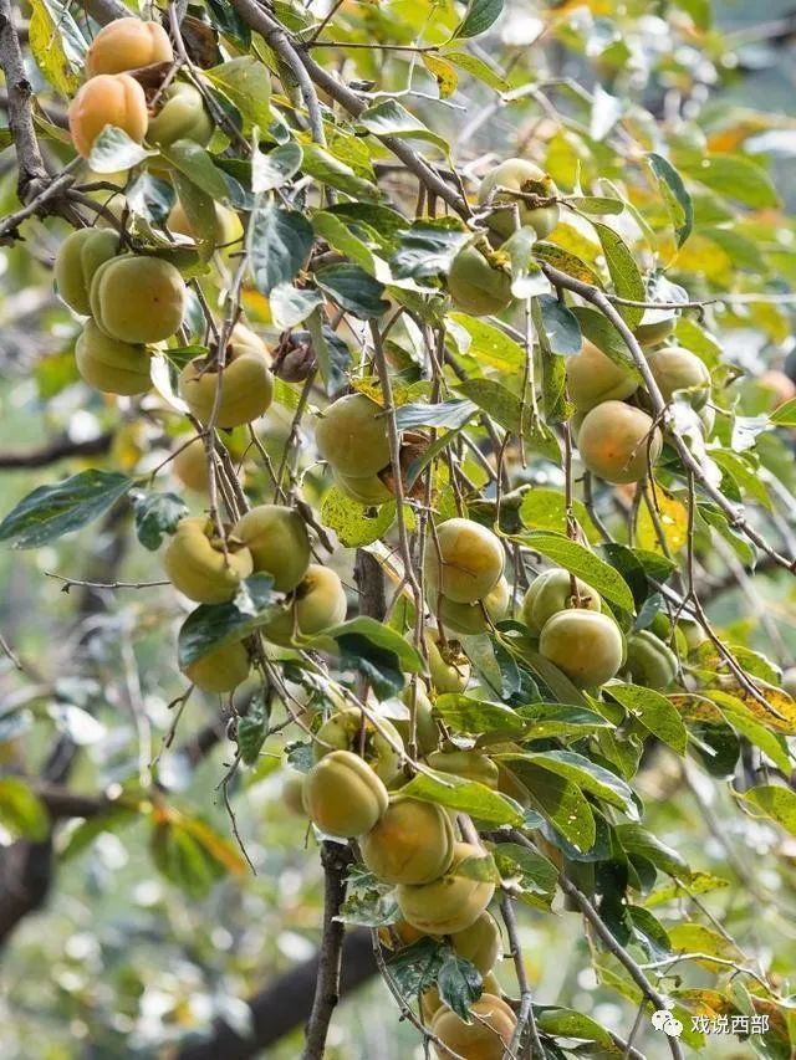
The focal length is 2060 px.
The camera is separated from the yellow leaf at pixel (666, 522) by 5.2 feet.
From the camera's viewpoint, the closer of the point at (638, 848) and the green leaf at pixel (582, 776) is the green leaf at pixel (582, 776).
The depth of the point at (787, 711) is 4.7 feet.
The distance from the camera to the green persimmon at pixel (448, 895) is 3.9 feet.
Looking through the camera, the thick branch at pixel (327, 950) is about 4.3 feet away.
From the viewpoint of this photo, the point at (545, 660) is 4.3 feet away.
